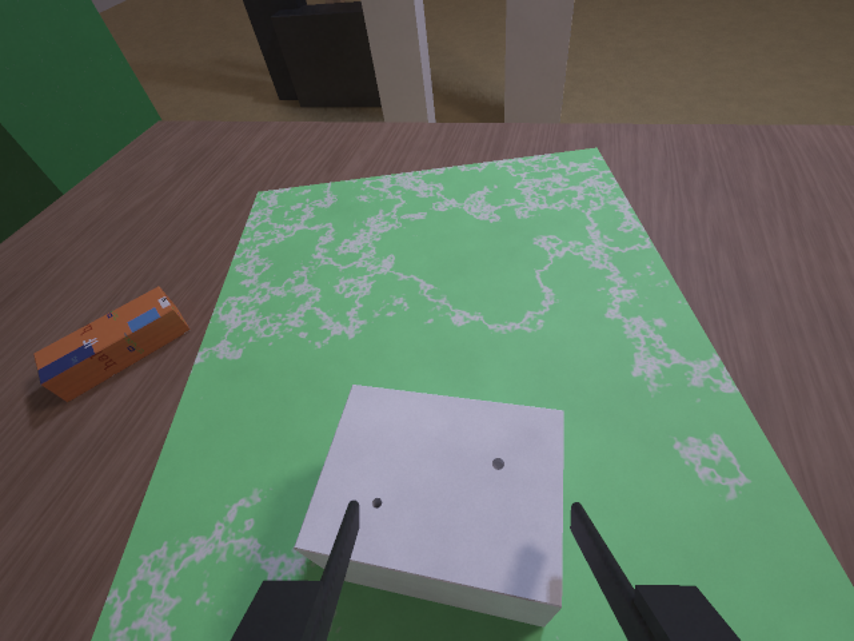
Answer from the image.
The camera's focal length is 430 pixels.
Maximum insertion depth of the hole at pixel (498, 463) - 0.4 cm
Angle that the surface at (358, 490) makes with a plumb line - 90 degrees
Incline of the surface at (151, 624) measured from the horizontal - 0 degrees
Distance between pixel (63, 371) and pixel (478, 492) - 29.3 cm
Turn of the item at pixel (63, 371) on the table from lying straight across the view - 40 degrees
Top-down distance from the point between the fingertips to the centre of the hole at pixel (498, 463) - 2.8 cm
